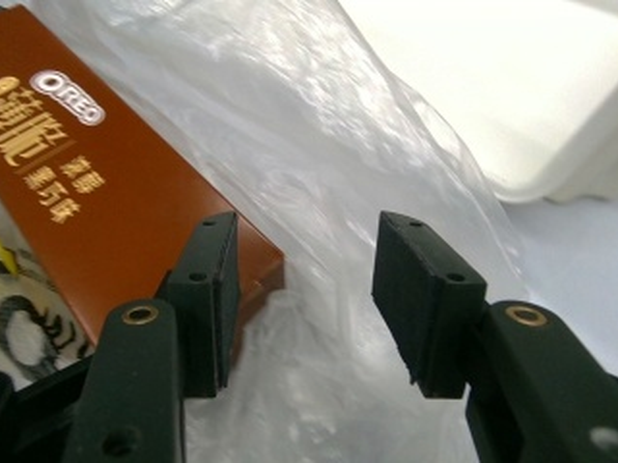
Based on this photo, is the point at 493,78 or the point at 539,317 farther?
the point at 493,78

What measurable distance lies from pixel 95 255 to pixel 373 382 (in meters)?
0.099

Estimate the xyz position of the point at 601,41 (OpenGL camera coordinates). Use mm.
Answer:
(161, 106, -247)

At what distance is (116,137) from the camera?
13.8 centimetres

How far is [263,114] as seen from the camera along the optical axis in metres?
0.214

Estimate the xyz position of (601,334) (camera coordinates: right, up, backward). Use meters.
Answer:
(0.103, -0.037, -0.157)

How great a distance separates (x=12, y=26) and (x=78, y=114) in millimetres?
74

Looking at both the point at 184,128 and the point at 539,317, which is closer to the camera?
the point at 539,317

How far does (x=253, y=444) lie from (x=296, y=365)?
29 mm

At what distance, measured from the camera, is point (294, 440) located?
0.446 ft

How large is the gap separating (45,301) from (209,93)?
0.459 feet

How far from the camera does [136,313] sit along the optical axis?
0.067m

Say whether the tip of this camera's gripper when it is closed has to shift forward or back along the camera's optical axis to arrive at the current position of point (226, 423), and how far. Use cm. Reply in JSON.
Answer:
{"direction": "forward", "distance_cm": 2.4}

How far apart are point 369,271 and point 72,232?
10.7cm

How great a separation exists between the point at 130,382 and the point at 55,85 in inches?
5.68

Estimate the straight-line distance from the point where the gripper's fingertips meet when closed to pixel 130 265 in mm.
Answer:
48

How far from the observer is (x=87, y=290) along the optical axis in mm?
108

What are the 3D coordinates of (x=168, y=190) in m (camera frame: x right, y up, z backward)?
(-0.044, 0.013, -0.127)

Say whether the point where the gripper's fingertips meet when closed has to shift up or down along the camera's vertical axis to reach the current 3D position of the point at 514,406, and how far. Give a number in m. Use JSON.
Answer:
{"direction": "down", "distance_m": 0.017}

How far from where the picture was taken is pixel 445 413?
14.2 centimetres

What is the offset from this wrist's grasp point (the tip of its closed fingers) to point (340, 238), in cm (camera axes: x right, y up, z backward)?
(1.4, 0.4, -6.4)

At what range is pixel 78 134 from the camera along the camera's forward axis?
5.43 inches

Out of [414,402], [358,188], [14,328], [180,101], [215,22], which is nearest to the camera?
[14,328]

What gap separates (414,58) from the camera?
238 millimetres

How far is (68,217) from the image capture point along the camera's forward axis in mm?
120

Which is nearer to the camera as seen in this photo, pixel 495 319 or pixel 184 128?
pixel 495 319

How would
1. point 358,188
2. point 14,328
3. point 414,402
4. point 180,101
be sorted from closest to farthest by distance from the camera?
point 14,328 → point 414,402 → point 358,188 → point 180,101
